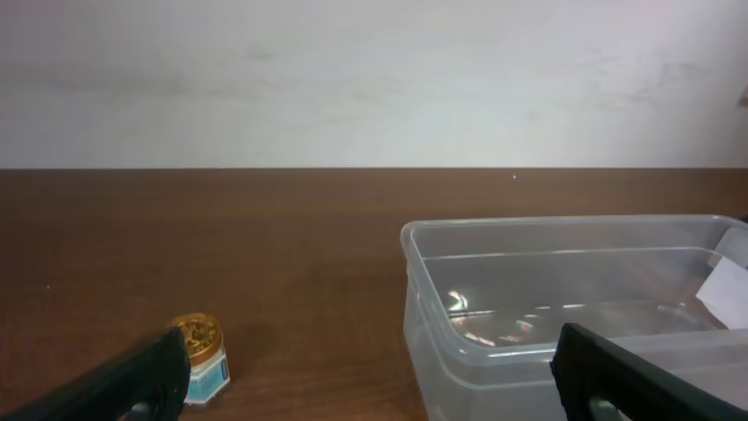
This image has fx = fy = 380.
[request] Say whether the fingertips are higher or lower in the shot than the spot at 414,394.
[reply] higher
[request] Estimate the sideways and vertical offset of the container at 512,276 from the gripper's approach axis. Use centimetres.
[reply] 12.1 right; 12.6 down
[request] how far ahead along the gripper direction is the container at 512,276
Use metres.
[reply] 0.203
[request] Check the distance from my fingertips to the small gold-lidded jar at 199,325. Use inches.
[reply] 7.7
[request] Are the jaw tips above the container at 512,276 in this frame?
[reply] no
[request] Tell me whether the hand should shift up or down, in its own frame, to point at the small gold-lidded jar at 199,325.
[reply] down
